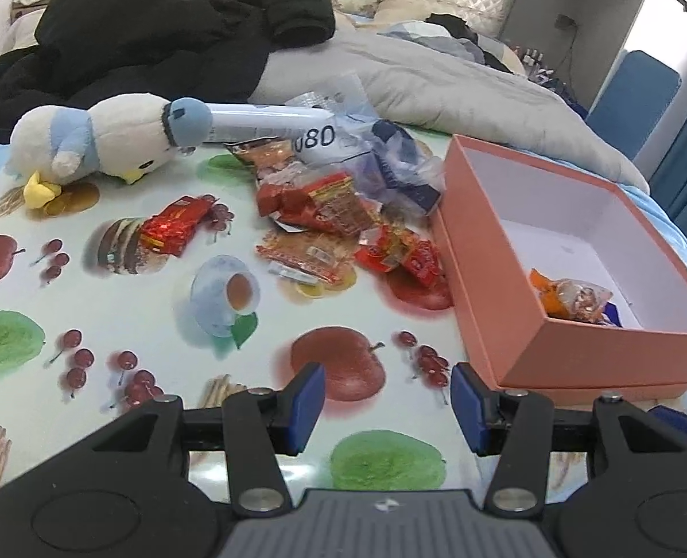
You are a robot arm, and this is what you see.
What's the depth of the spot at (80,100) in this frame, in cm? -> The camera is 54.6 cm from the spot at (80,100).
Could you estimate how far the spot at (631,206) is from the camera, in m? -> I'd estimate 0.539 m.
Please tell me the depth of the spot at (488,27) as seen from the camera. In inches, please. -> Around 70.0 in.
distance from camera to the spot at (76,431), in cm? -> Approximately 26.2 cm.
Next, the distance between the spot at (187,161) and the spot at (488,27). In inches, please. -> I'd say 73.6 in.
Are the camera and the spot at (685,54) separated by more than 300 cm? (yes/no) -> no
